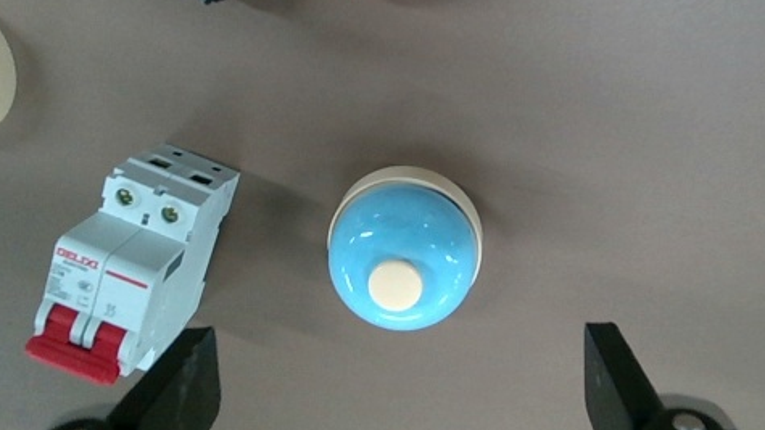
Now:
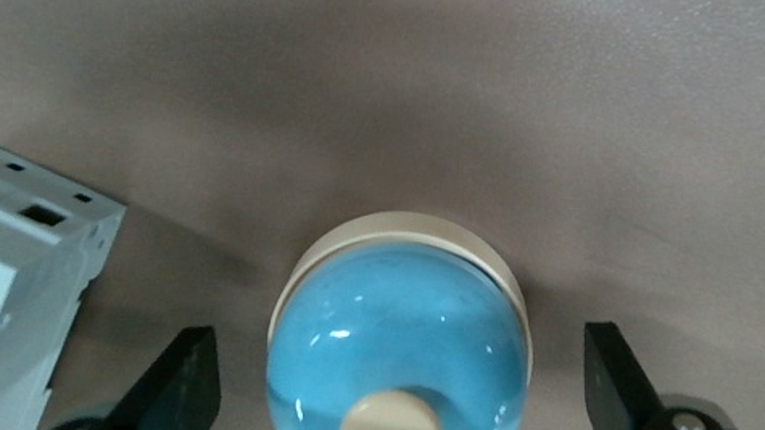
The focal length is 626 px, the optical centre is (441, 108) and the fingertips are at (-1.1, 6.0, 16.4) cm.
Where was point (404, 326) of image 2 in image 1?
[401, 227]
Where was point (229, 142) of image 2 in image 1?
[296, 131]
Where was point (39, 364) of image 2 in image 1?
[202, 265]
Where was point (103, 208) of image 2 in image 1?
[228, 174]
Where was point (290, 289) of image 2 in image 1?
[338, 213]
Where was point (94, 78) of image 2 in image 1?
[216, 98]
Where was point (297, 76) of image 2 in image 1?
[333, 90]
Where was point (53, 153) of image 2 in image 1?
[197, 143]
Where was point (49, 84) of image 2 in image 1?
[191, 104]
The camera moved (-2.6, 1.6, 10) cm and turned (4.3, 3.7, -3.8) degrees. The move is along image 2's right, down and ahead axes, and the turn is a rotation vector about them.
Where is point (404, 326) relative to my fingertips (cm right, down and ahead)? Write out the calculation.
Match in image 1: (401, 227)
Lens distortion: small
Without the rotation = (401, 227) rotated by (-4.3, -3.7, 3.8) degrees = (350, 273)
Parallax in x = 350 - 404 = -54 px
Pixels from centre = 350 - 441 = -91 px
Depth = (focal length × move right - pixels from centre × move ahead) / parallax = (626 × (-2.6) - (-91) × 10) / (-54) = (-1627.6 - (-910)) / (-54) = -717.6 / (-54) = 13.3 cm
Right of the camera = (x - centre x) × depth / focal length = (404 - 441) × 13.3 / 626 = -0.8 cm
Down from the camera = (y - centre y) × depth / focal length = (326 - 108) × 13.3 / 626 = 4.6 cm
Offset = (right, down, depth) - fingertips = (-0.8, 4.6, 13.3) - (-1.1, 6.0, 16.4) = (0.3, -1.4, -3.1) cm
Between the fingers? maybe
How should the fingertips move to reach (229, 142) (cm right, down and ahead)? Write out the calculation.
Match in image 1: (296, 131)
Lens distortion: small
Without the rotation = (296, 131) rotated by (-4.3, -3.7, 3.8) degrees = (249, 168)
Parallax in y = 168 - 142 = 26 px
Pixels from centre = 168 - 108 = 60 px
Depth = (focal length × move down - pixels from centre × move ahead) / parallax = (626 × 1.6 - 60 × 10) / 26 = (1001.6 - 600) / 26 = 401.6 / 26 = 15.4 cm
Right of the camera = (x - centre x) × depth / focal length = (229 - 441) × 15.4 / 626 = -5.2 cm
Down from the camera = (y - centre y) × depth / focal length = (142 - 108) × 15.4 / 626 = 0.8 cm
Offset = (right, down, depth) - fingertips = (-5.2, 0.8, 15.4) - (-1.1, 6.0, 16.4) = (-4.1, -5.2, -1.0) cm
Between the fingers? no
